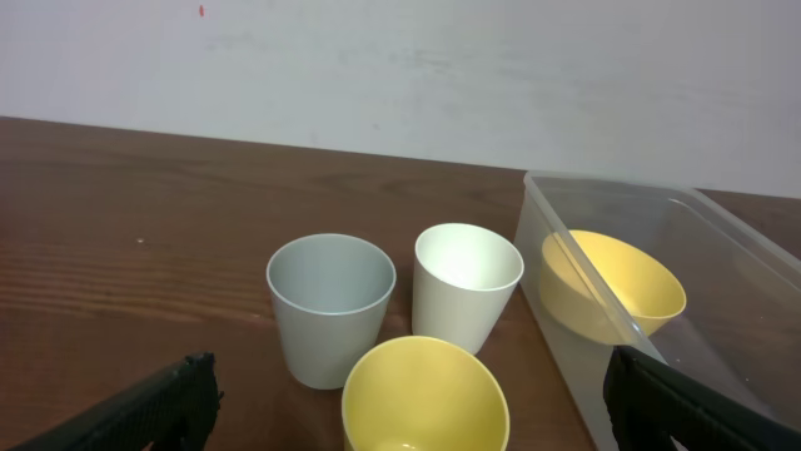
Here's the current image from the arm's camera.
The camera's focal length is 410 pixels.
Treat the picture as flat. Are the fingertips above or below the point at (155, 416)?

The fingertips appear above the point at (155, 416) in the picture.

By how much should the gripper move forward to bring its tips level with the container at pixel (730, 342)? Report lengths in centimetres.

Looks like 19.5 cm.

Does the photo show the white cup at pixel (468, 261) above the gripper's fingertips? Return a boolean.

True.

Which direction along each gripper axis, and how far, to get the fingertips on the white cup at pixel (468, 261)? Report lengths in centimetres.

Measured from the fingertips in the gripper's own frame, the white cup at pixel (468, 261) lies 5.1 cm to the right, 9.4 cm down and 20.6 cm forward.

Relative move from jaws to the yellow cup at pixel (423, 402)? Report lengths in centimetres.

It needs 1.2 cm to the right, 11.6 cm down and 8.9 cm forward.

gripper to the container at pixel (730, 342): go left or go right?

My answer: right.

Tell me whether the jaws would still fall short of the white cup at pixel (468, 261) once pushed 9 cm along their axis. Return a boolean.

true

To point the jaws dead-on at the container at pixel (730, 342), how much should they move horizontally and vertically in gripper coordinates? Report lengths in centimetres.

In gripper coordinates, pointing the fingers straight at the container at pixel (730, 342) calls for a shift of 27.9 cm to the right and 16.8 cm down.

